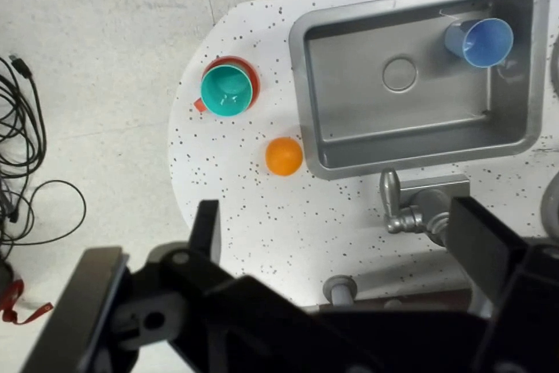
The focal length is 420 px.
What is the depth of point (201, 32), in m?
0.955
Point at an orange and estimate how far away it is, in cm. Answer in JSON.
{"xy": [284, 153], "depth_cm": 44.0}
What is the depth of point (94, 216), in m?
1.160
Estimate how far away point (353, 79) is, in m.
0.497
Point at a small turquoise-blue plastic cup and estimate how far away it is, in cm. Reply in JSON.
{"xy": [478, 38], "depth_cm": 42.6}
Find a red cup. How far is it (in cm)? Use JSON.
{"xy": [230, 60], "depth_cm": 40.4}
